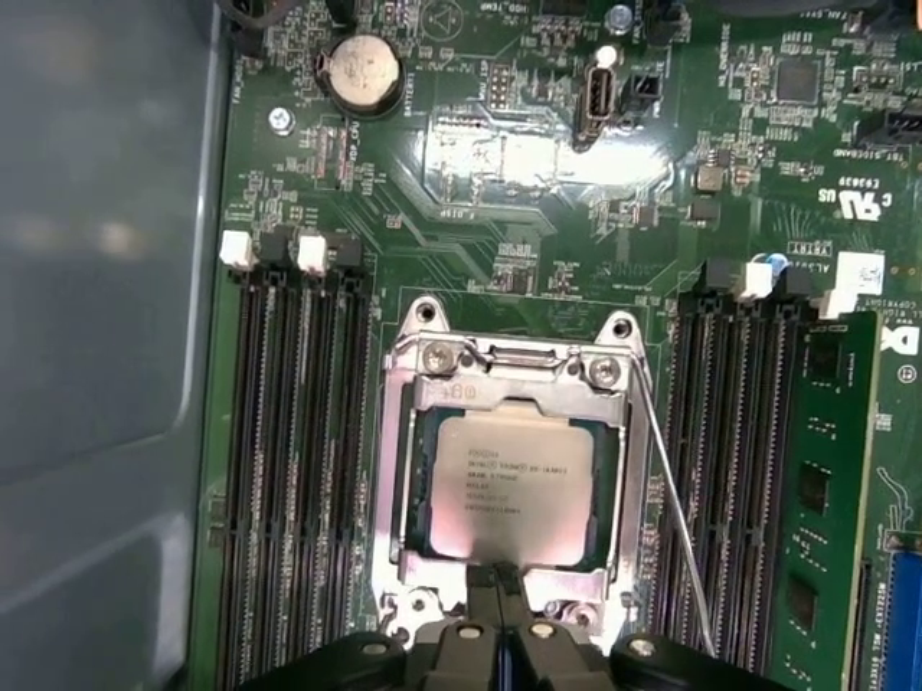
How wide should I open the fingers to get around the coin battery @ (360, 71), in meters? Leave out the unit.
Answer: 0.022
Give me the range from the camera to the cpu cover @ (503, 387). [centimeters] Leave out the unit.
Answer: 15.7
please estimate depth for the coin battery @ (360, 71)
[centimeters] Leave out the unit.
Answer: 15.8
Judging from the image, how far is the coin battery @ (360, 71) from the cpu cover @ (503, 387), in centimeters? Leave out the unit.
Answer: 9.7
